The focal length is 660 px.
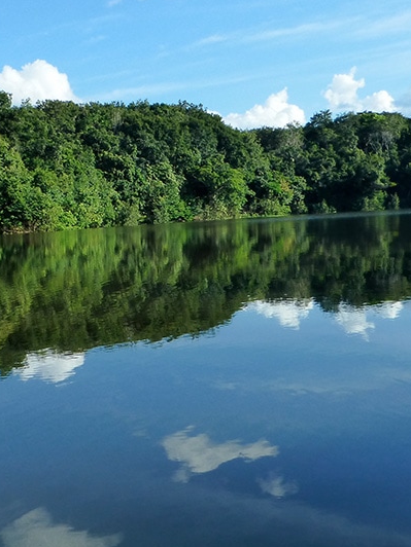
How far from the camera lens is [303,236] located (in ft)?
107

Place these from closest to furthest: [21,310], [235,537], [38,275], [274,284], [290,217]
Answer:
1. [235,537]
2. [21,310]
3. [274,284]
4. [38,275]
5. [290,217]

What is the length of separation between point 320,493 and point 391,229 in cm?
3224

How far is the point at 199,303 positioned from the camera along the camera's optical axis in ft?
42.8

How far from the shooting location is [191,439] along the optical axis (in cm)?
585

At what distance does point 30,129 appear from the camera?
6210cm

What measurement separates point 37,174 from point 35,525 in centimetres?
5286

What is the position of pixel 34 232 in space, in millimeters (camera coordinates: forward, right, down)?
(52955, -13588, -3273)

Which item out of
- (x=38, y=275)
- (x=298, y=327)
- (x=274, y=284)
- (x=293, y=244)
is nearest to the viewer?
(x=298, y=327)

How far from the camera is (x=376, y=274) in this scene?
1610 cm

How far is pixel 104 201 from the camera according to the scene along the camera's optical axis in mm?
62621

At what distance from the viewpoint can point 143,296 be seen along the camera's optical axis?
1417 cm

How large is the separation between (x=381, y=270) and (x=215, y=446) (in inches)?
471

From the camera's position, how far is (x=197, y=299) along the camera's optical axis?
44.5ft

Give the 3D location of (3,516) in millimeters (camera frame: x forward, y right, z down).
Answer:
(4658, -1375, 1658)

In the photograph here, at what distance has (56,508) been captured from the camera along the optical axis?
472 centimetres

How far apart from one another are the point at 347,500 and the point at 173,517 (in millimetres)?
1166

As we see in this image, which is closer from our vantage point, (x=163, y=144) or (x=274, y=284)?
(x=274, y=284)

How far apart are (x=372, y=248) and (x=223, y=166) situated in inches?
2019

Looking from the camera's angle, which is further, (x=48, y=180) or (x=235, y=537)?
(x=48, y=180)

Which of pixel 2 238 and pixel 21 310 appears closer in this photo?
pixel 21 310

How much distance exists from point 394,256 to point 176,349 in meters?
12.5

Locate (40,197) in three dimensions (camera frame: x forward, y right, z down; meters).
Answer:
(51.65, -12.82, -5.93)
